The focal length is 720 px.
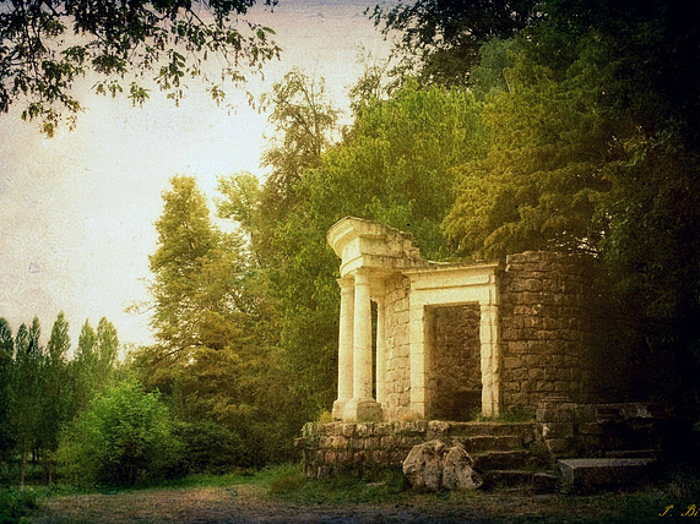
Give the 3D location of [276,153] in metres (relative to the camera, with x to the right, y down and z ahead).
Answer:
(-2.89, -4.25, 28.12)

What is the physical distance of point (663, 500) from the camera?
805 cm

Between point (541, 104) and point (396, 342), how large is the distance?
626 centimetres

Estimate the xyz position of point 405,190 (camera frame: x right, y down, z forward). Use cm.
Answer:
(161, -209, 2100)

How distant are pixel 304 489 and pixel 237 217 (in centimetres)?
2118

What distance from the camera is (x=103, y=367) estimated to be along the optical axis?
35950 millimetres

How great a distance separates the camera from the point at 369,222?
14.8 metres

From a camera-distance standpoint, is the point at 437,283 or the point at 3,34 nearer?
the point at 3,34

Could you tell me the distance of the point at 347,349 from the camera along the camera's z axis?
15.5 meters

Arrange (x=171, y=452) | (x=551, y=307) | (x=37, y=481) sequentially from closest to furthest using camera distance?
(x=551, y=307)
(x=171, y=452)
(x=37, y=481)

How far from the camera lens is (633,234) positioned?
10.6m

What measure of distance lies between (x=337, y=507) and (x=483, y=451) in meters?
2.97

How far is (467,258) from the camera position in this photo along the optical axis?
19.0 metres

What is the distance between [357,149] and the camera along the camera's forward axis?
21.4 meters

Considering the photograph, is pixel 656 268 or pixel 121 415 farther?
pixel 121 415

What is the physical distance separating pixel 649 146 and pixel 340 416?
818 centimetres

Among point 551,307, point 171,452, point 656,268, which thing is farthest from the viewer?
point 171,452

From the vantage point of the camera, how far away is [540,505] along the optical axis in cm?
859

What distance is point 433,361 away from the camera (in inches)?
584

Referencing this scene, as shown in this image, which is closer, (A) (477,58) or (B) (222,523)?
(B) (222,523)

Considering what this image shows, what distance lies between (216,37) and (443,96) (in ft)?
46.3

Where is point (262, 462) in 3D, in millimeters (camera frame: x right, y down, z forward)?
(-3119, 7178, 25678)

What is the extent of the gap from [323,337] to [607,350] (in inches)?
334
